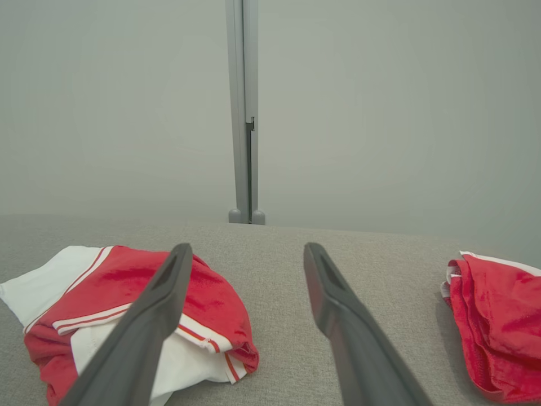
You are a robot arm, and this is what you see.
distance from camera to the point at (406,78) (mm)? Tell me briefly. About 656 mm.
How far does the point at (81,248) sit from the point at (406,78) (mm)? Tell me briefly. Straight line: 718 mm.
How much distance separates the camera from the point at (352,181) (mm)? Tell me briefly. Roughly 765 mm from the viewpoint.
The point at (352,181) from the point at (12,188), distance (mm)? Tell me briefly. 1133 mm or so.
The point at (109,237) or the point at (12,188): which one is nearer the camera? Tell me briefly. Closer: the point at (109,237)
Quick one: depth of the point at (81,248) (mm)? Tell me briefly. That's 373 mm.
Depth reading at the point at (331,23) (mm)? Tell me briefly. It's 627 mm away.
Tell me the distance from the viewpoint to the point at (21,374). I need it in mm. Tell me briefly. About 219 mm from the camera.
